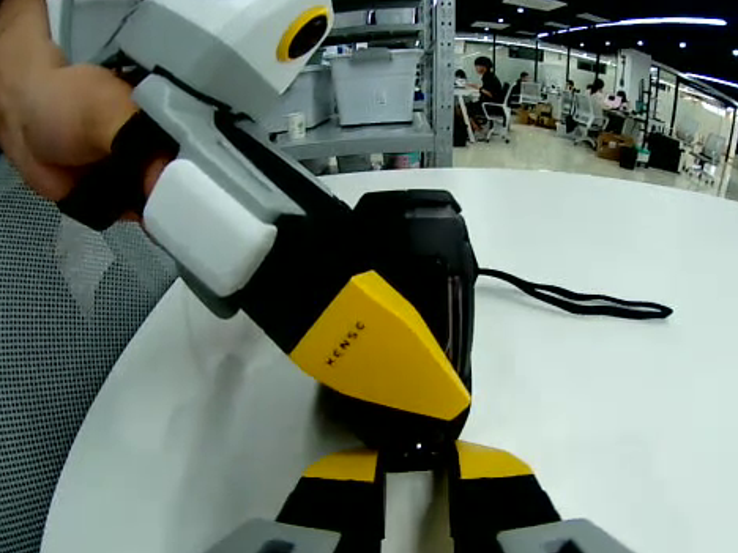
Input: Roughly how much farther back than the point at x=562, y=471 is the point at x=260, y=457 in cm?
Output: about 2.5 cm
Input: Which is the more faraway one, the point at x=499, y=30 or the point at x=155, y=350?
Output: the point at x=499, y=30
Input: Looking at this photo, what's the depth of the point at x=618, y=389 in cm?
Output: about 12.4 cm
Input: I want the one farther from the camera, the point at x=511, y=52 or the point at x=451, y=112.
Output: the point at x=511, y=52
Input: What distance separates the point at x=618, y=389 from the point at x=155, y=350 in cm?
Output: about 27.6 cm
